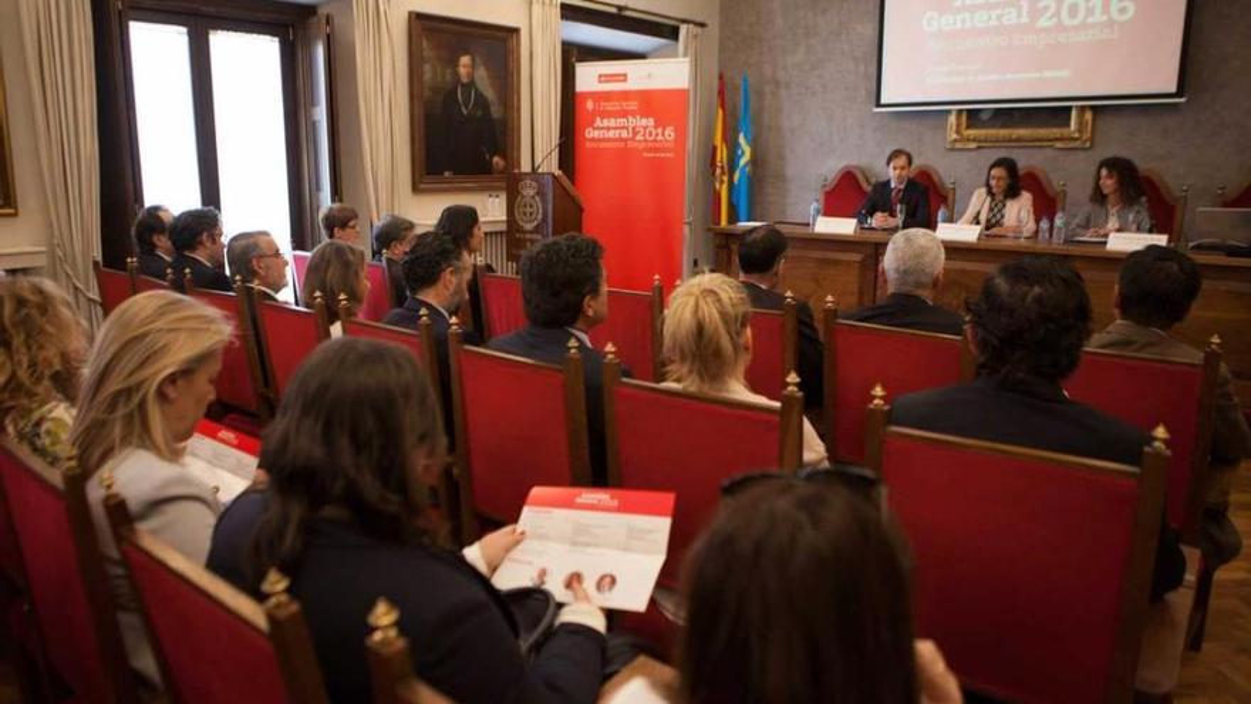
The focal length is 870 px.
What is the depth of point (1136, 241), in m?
5.082
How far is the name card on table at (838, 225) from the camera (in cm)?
632.2
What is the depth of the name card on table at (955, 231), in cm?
572.3
